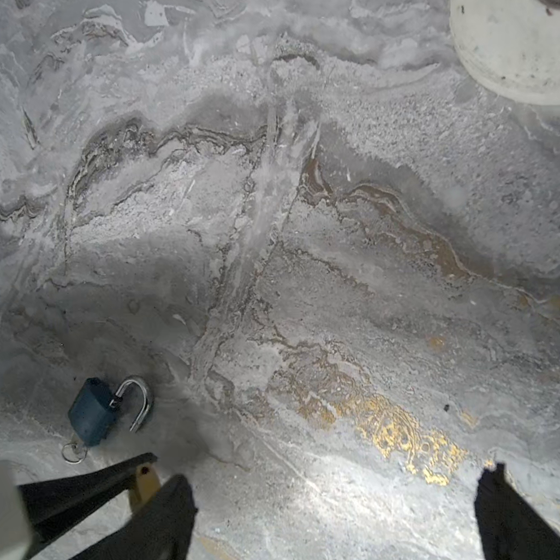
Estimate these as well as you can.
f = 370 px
Let me know the depth of the blue padlock at (92,413). (in millimetres) Just the number.

284

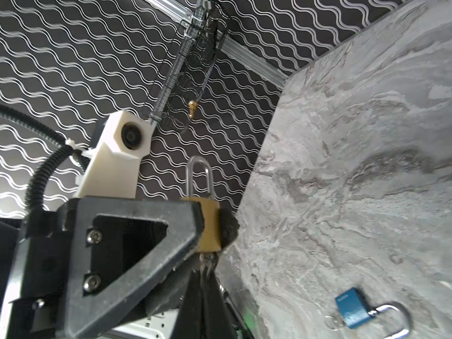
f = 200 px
Let me know the depth of the blue padlock at (352,307). (in millimetres) Just the number.

278

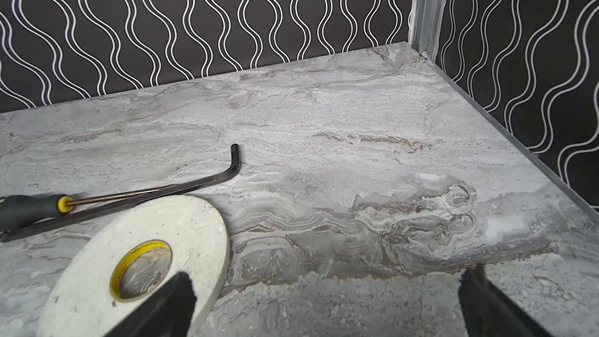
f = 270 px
Let me know the depth of the flat-lying white tape roll at (91,286). (in millimetres) Just the number.

188

